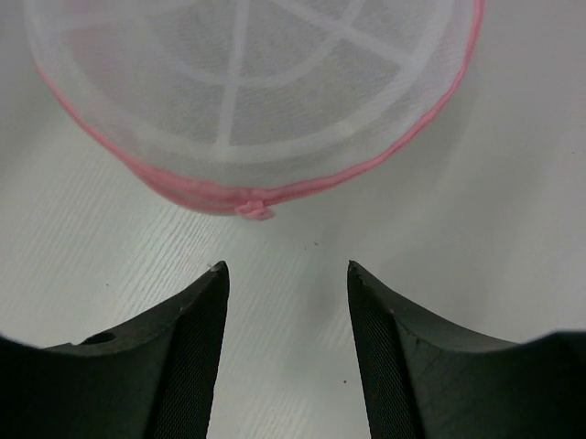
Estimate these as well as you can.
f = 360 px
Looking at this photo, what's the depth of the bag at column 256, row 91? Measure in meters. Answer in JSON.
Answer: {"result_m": 0.116}
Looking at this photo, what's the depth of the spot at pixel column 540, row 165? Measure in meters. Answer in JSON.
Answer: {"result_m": 0.259}
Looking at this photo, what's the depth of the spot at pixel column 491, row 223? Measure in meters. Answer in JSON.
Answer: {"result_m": 0.256}
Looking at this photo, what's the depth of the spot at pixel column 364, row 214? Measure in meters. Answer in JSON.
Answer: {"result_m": 0.258}
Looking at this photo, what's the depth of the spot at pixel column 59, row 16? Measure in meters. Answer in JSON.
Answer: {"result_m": 0.114}
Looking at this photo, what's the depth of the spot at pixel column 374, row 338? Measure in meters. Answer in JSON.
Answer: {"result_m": 0.104}
